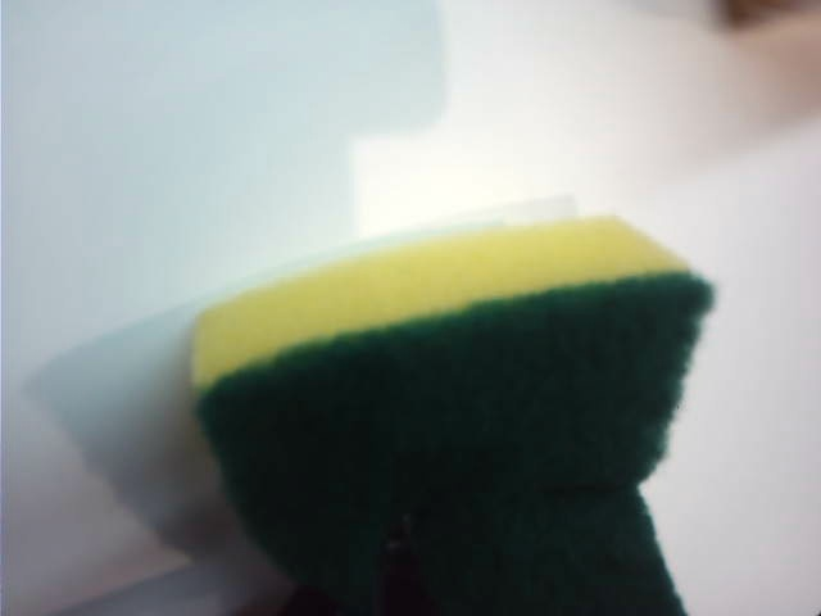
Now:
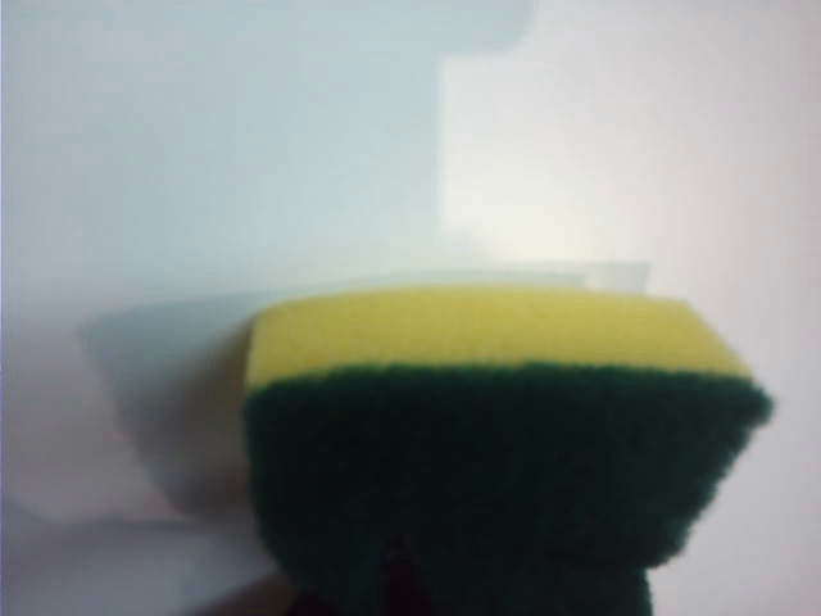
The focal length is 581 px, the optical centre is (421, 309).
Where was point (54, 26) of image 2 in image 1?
out of view
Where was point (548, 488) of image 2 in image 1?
moved
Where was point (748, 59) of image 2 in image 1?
out of view
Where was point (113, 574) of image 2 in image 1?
out of view
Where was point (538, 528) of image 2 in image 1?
moved
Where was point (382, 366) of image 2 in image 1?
moved
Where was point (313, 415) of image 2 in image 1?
moved
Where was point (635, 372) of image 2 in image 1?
moved
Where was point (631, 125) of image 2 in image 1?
out of view
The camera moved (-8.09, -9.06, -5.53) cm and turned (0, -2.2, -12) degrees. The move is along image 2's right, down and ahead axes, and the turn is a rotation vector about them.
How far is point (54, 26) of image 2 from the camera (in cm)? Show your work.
In image 1: out of view, so can't triangulate
Depth ≈ 6.2 cm
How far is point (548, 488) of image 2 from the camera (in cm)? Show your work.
In image 1: it moved, so can't triangulate
Depth ≈ 7.8 cm
